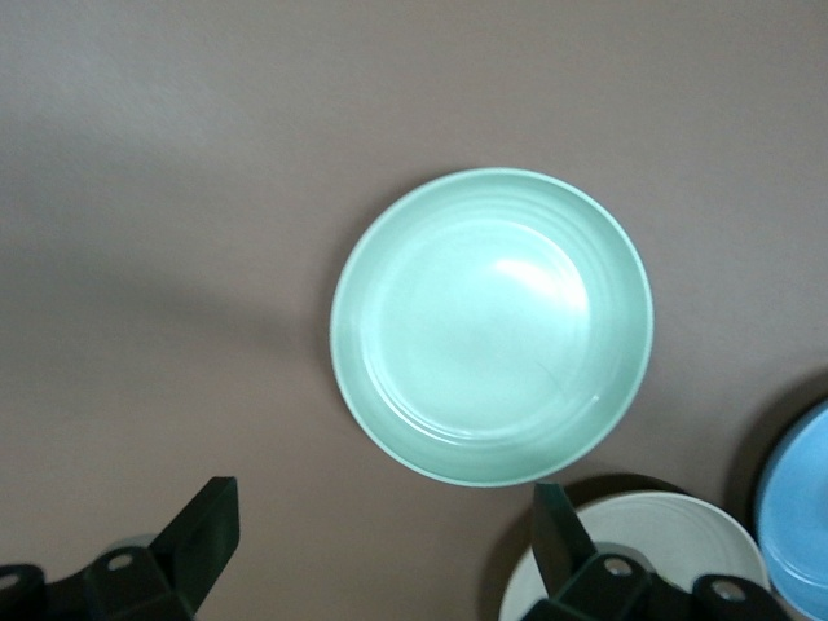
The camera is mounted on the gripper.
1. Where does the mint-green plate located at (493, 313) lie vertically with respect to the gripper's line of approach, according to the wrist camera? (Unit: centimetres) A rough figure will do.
5cm up
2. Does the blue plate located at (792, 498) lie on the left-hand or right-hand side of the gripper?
Right
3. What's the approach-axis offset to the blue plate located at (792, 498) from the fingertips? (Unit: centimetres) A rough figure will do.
Approx. 20cm
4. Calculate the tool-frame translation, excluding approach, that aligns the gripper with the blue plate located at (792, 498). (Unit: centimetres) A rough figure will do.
29cm right, 9cm down
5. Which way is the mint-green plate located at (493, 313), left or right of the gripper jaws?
Right
